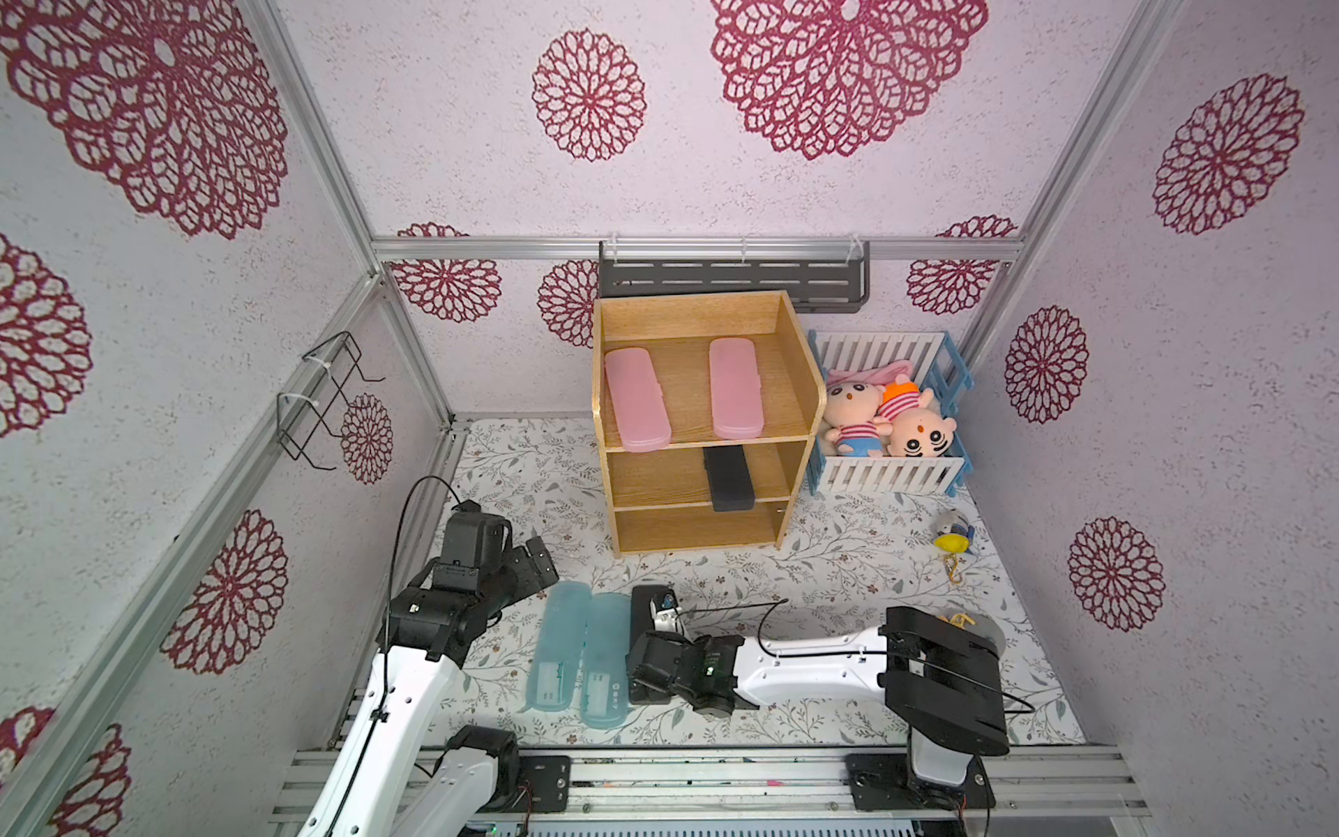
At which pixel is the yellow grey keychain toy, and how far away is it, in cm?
(955, 540), 97.0 cm
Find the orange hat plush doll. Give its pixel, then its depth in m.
(909, 425), 1.044 m
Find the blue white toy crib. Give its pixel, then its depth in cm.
(897, 414), 106.5 cm
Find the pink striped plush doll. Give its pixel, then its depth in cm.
(852, 395), 104.9 cm
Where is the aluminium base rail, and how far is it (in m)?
(745, 783), 0.770 m
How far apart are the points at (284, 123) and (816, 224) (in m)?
0.86
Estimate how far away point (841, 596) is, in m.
0.95
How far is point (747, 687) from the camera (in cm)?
56.3
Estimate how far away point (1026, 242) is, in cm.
93.5
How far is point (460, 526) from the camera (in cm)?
54.9
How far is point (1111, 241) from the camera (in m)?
0.80
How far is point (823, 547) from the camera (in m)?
1.01
